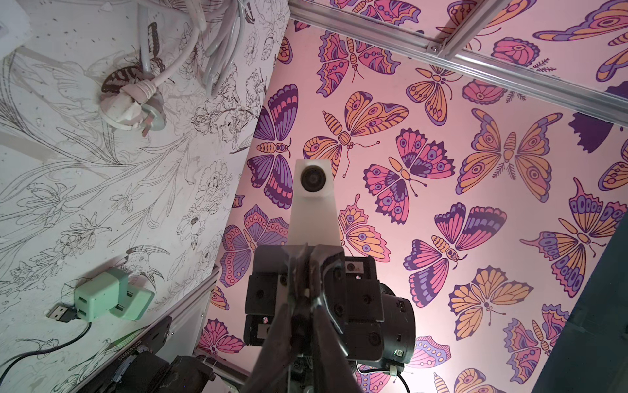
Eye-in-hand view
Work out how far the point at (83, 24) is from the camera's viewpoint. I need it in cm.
about 18.4 centimeters
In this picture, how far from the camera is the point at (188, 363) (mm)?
about 388 millimeters
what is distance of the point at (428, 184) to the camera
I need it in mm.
about 593 millimeters
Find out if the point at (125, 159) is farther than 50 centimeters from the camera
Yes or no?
no
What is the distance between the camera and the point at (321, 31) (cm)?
about 60.1 centimeters
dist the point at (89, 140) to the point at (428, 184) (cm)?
about 66.5 centimeters
